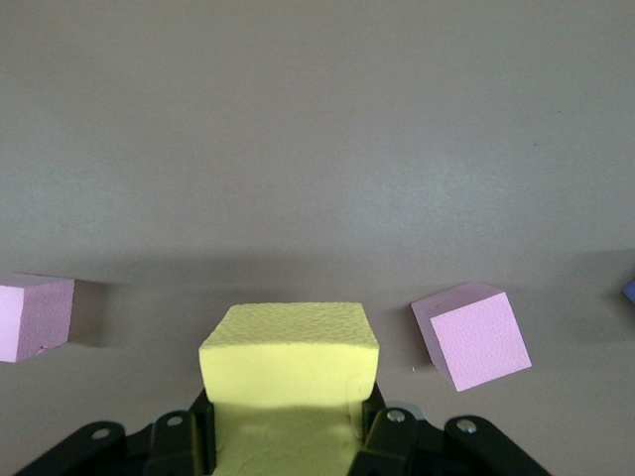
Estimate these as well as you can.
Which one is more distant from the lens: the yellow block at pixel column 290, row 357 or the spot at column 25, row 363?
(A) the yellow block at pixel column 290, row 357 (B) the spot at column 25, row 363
B
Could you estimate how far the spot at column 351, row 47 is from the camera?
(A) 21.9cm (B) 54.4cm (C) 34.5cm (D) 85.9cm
C
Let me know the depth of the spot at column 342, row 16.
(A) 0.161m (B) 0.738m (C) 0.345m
C
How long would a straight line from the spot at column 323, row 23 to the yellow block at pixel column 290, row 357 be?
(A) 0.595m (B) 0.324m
B
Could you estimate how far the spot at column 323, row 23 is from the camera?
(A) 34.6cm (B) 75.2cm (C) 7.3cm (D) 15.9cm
A
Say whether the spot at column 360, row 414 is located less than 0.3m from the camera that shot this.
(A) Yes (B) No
A
